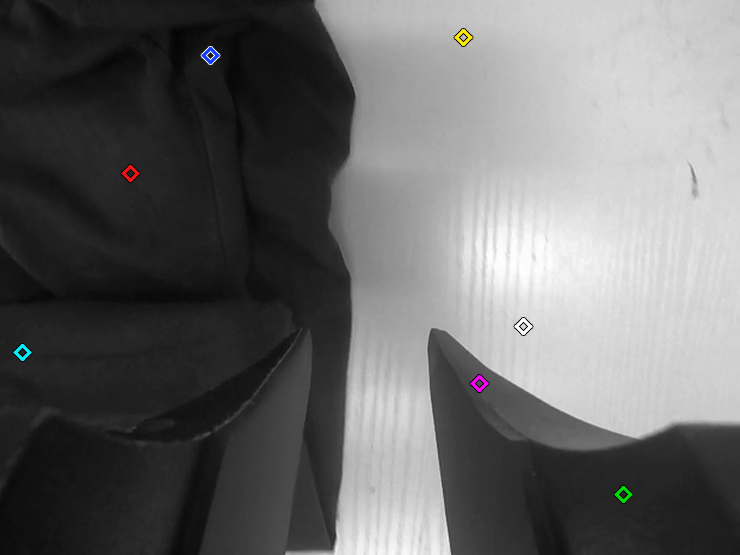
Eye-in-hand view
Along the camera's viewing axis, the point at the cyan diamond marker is 17.9 cm out.
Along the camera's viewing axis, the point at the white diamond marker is 20.8 cm out.
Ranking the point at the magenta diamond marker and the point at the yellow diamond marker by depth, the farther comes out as the point at the yellow diamond marker.
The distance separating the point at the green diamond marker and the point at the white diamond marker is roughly 17.4 cm.
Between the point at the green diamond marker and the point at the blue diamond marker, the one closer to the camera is the point at the green diamond marker.
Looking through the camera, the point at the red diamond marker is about 18.2 cm away.
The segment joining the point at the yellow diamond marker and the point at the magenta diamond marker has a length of 15.2 cm.
